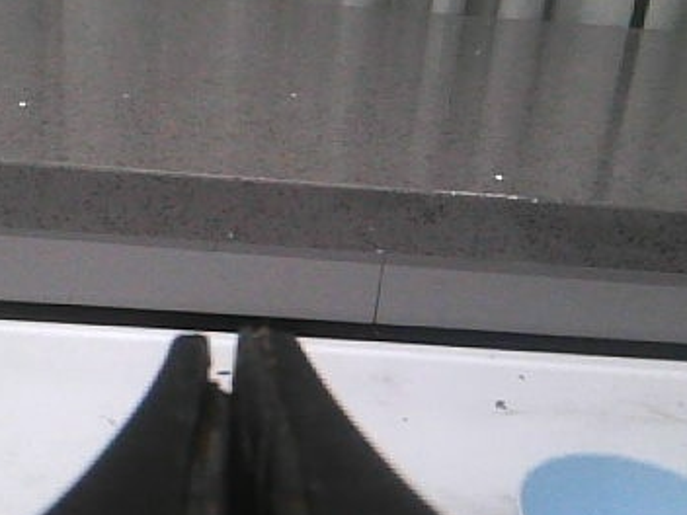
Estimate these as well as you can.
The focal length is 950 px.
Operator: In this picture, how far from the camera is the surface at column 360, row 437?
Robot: Approx. 0.097 m.
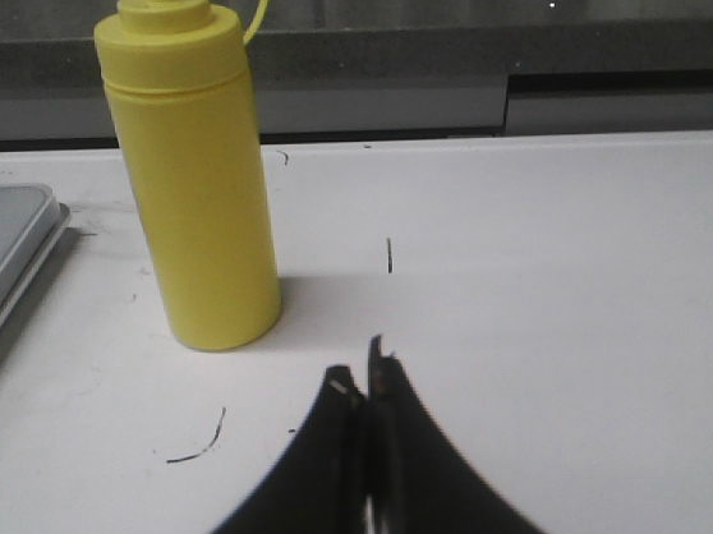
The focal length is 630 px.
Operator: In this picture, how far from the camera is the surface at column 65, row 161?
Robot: Approx. 0.531 m.
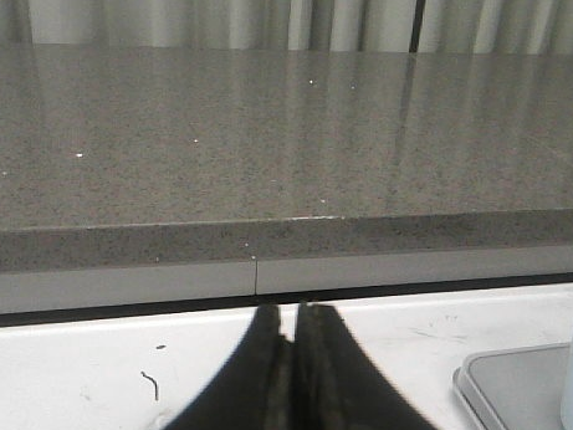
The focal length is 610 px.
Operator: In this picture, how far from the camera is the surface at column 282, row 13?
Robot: Approx. 1.119 m.
